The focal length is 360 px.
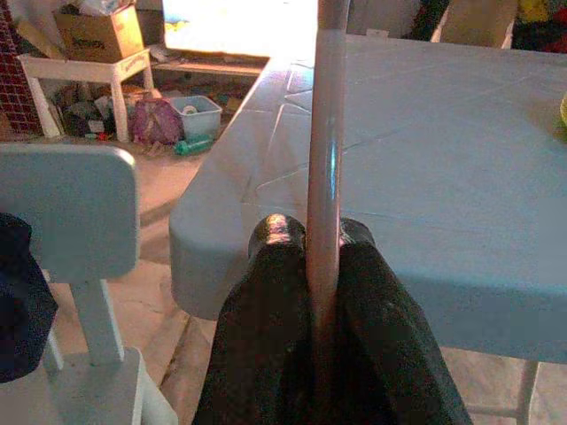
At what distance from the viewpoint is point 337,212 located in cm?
7.3

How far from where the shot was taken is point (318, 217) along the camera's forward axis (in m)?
0.071

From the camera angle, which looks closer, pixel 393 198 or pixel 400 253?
pixel 400 253

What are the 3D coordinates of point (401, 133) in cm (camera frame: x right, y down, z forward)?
(8.2, -5.8, 25.6)

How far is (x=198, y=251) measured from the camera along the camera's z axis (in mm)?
130

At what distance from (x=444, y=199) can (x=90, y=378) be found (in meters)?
0.585

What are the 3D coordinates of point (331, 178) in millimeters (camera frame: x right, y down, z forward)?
(9, -7, 74)

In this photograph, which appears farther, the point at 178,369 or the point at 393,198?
the point at 178,369

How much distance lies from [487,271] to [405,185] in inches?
2.70

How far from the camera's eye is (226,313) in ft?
0.204

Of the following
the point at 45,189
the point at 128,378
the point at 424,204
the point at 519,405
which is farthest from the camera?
the point at 519,405

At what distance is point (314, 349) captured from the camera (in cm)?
6.6

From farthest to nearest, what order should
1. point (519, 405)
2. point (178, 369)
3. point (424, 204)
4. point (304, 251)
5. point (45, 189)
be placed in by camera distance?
point (178, 369) → point (519, 405) → point (45, 189) → point (424, 204) → point (304, 251)

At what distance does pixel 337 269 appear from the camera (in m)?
0.069

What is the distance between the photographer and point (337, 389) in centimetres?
6.5

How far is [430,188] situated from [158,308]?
990 millimetres

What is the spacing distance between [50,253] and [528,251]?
1.661ft

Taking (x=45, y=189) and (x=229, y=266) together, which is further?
(x=45, y=189)

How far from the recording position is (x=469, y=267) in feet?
0.433

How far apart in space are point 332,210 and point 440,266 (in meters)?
0.078

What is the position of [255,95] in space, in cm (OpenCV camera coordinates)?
(-2.7, -10.4, 31.4)

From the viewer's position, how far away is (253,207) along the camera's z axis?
156 mm

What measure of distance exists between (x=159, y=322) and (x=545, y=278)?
1.005 metres
